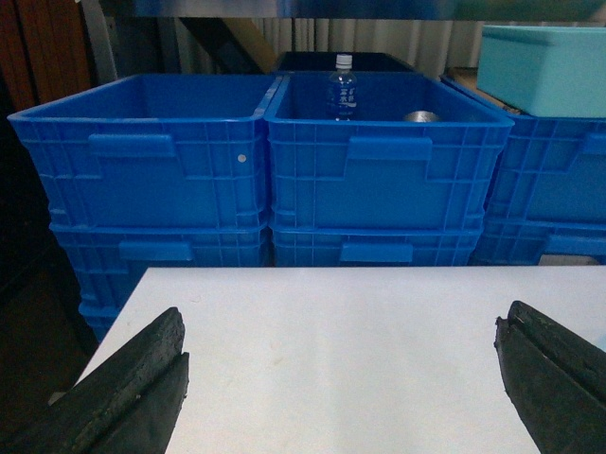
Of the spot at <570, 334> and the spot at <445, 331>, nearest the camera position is the spot at <570, 334>.
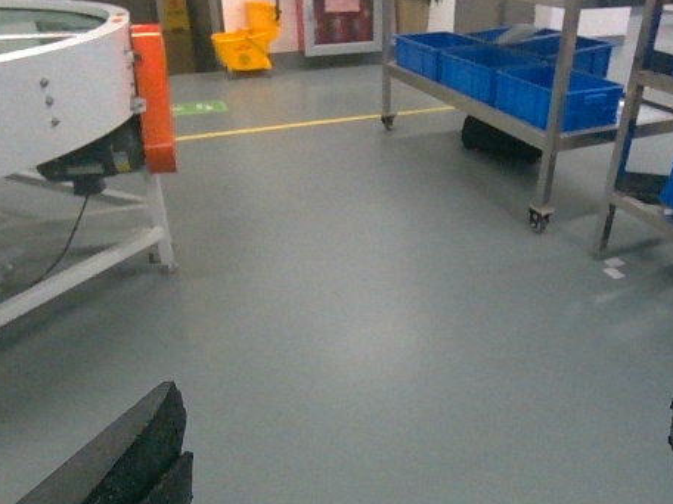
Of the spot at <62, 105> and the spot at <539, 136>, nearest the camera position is the spot at <62, 105>.
